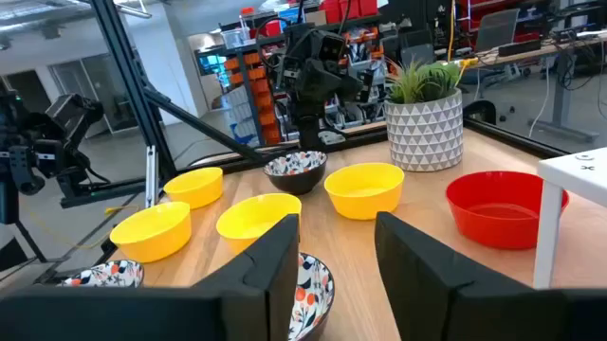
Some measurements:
Prompt: How far must the jaws travel forward to reach the level of the plant pot at (428, 119) in millimeters? Format: JSON
Response: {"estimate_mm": 405}

Prompt: How far must the jaws travel forward to reach the level of the patterned bowl at (315, 278) in millimeters? Format: JSON
Response: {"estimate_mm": 141}

Prompt: how much do i slide the jaws over and up or down so they're lined up on the patterned bowl at (315, 278)
(in millimeters) Format: JSON Use signs: + is right and up.
Response: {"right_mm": -2, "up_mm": -142}

Prompt: In which direction and by how much should the end effector translate sideways to align with the plant pot at (428, 119) in millimeters? Format: JSON Use signs: + is right.
Response: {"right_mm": 190}

